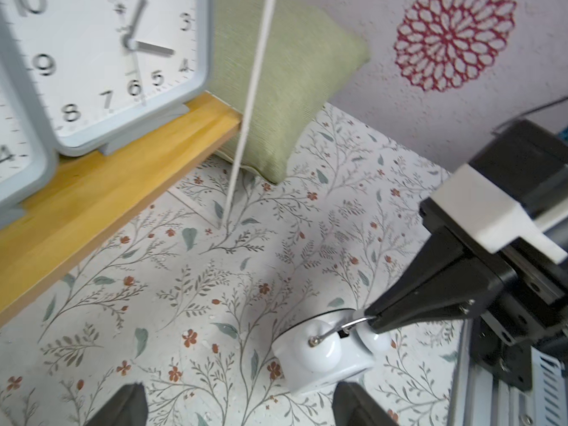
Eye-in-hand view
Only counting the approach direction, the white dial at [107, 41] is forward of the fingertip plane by 13.2 centimeters.
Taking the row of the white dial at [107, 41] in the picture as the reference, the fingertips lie below it.
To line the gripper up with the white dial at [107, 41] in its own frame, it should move 8.1 centimeters left and 10.8 centimeters up.
